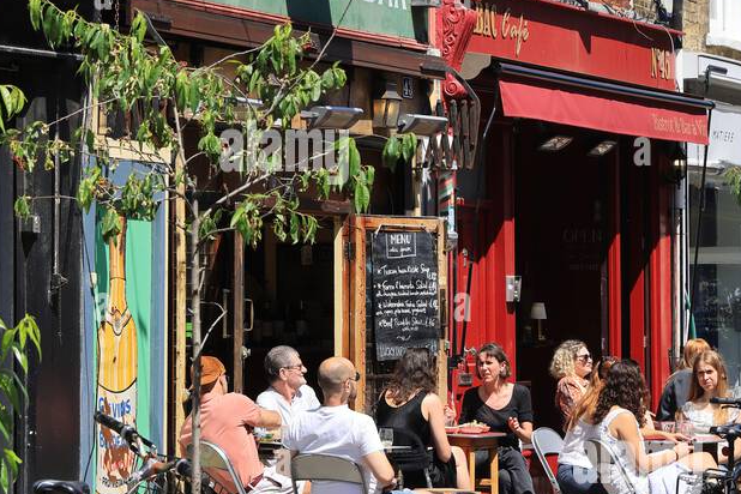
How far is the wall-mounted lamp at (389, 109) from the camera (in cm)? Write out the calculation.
Opposite edges: (391, 79), (384, 134)
Real size ≈ 39.9 cm
Apparent size = √((391 - 384)² + (134 - 79)²) = 55 px
Focal length ≈ 2110 px
Distance from the camera = focal length · real size / apparent size = 2110 · 39.9 / 55 = 1530.7 cm
